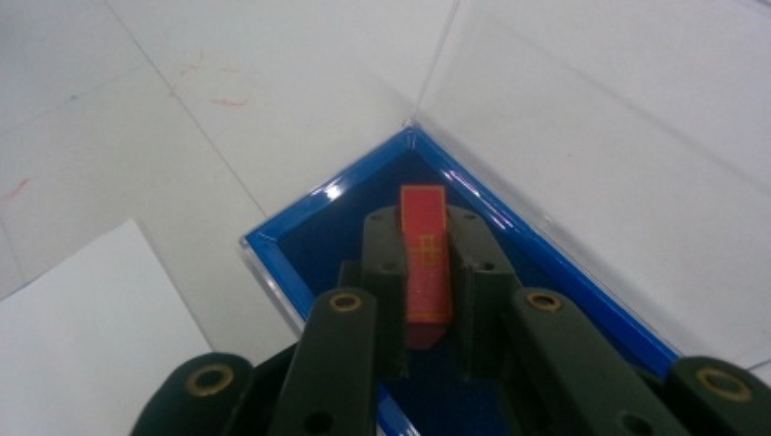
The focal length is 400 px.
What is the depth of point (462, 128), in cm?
18.6
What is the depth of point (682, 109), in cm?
18.7
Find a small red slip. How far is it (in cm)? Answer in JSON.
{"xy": [424, 206], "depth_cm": 9.8}
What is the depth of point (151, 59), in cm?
21.7
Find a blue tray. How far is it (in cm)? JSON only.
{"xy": [306, 240], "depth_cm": 14.4}
